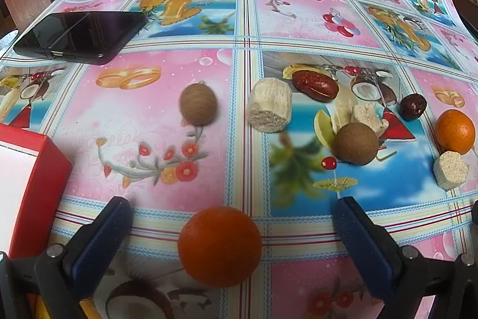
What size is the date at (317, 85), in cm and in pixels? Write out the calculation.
True size: about 3.2 cm
Endpoints: (294, 72), (336, 96)
Size in pixels = sqrt((336 - 294)^2 + (96 - 72)^2) = 48 px
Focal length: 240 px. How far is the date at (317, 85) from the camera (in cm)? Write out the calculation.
Distance = focal length * true size / size in pixels = 240 * 3.2 / 48 = 16.0 cm
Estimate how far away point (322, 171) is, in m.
0.126
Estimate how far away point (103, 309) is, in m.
0.080
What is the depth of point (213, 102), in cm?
13.9
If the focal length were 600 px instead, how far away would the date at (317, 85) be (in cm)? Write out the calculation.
Distance = focal length * true size / size in pixels = 600 * 3.2 / 48 = 40.0 cm
